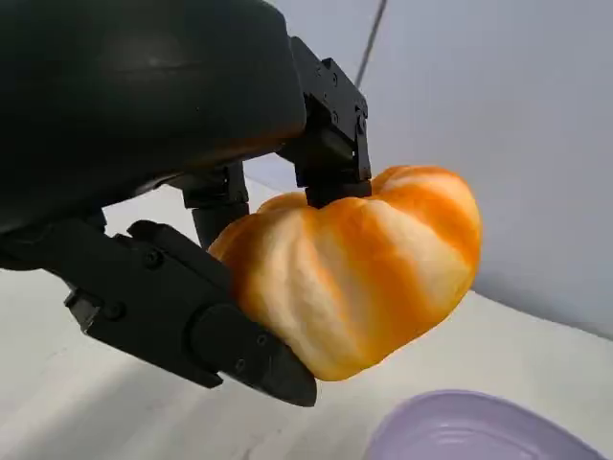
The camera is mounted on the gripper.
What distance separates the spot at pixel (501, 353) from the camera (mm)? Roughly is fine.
359 mm.
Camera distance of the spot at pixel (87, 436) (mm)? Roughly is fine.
Somewhere near 189 mm.
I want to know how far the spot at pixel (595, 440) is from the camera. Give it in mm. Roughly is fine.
Looks like 294 mm.
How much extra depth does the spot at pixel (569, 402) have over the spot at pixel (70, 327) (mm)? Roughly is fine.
81 mm, approximately.
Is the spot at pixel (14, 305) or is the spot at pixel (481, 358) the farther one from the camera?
I think the spot at pixel (481, 358).
